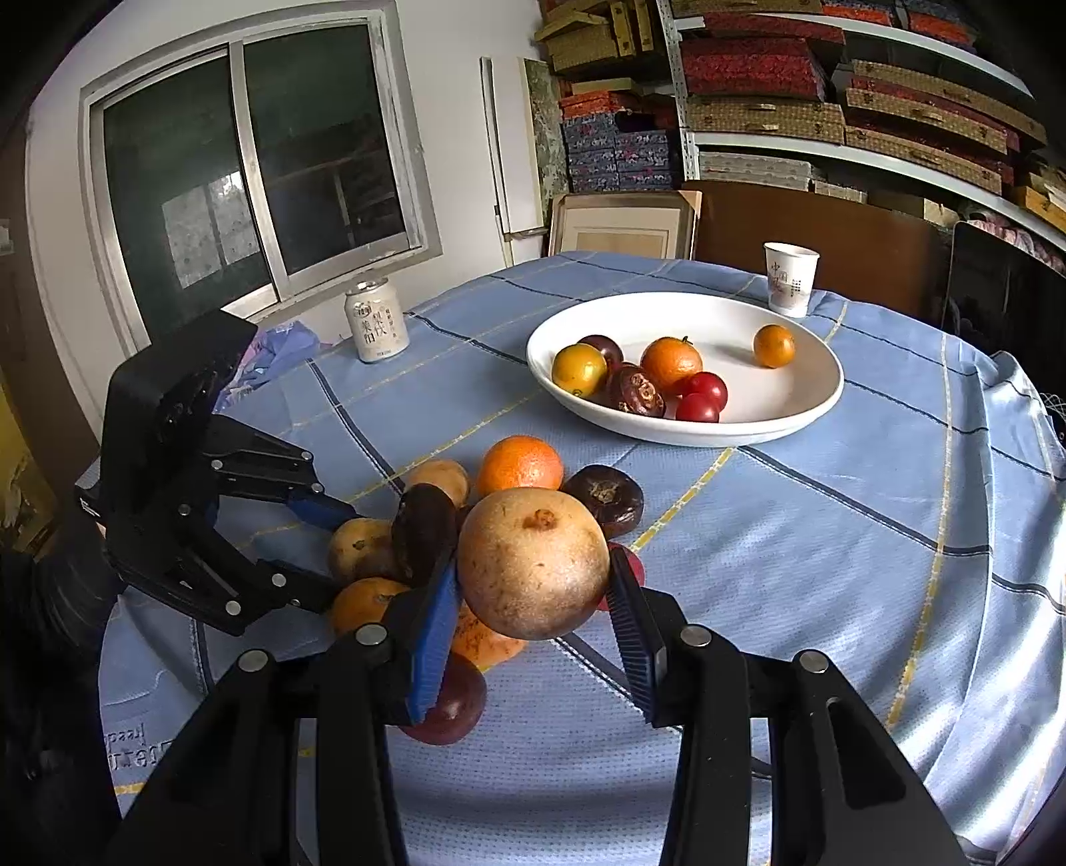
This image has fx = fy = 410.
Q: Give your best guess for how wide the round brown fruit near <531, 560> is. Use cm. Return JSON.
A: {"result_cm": 4.2}
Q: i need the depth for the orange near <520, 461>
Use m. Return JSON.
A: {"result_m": 0.204}
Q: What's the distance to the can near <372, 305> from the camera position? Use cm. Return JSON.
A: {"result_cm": 40.9}
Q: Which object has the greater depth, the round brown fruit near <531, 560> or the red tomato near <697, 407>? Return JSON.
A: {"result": "red tomato"}
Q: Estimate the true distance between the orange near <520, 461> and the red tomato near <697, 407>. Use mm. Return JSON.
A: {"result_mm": 116}
